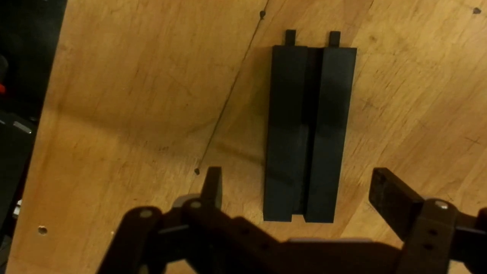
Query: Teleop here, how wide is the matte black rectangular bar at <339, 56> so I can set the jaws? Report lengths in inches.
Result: 1 inch
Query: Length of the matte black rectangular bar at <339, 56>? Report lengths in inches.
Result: 6 inches
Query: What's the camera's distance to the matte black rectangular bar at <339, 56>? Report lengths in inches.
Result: 9 inches
